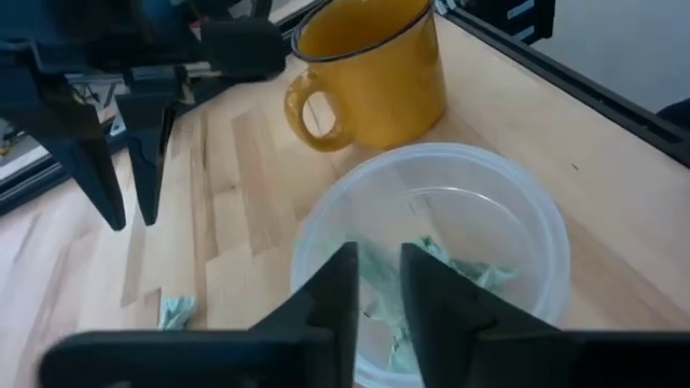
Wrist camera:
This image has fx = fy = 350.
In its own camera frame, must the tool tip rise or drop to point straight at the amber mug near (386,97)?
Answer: up
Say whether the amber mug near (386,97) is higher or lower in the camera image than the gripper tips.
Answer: higher
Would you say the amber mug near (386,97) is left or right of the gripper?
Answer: right
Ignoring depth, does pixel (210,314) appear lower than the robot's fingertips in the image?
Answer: yes
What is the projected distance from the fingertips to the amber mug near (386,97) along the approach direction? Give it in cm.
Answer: 17 cm
